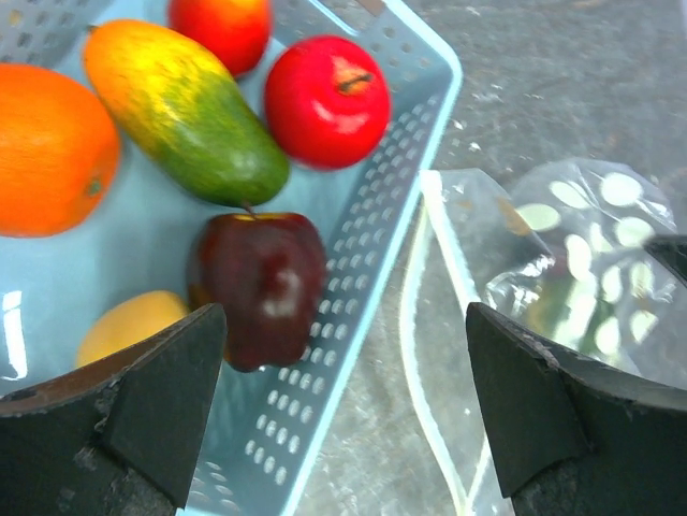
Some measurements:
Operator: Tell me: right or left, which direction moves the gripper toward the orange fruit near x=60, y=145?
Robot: Left
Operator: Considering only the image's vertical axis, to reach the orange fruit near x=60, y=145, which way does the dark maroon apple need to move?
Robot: Up
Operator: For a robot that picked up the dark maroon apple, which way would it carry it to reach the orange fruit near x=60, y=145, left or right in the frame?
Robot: Left
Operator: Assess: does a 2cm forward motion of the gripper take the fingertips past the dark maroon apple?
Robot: No
